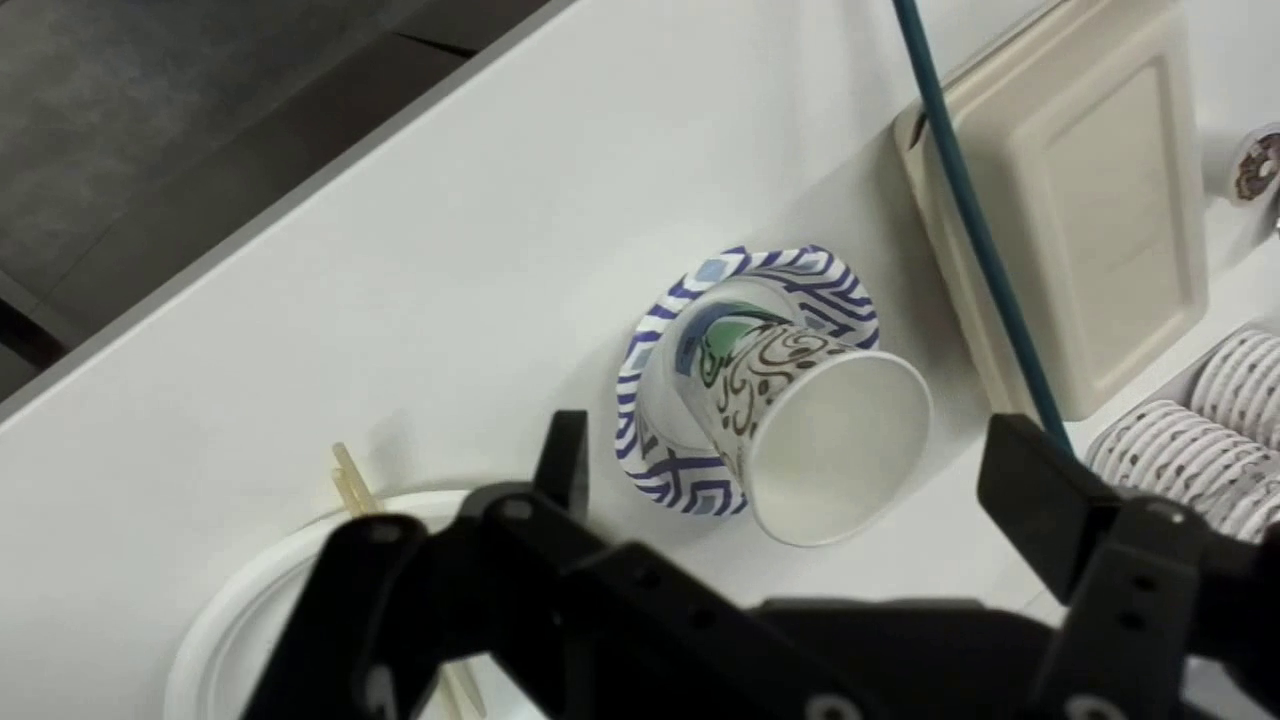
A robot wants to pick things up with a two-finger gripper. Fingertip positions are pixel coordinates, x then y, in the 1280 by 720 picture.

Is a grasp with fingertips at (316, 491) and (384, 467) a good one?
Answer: Yes

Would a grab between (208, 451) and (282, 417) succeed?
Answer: No

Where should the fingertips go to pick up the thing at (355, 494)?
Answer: [[316, 498], [384, 465]]

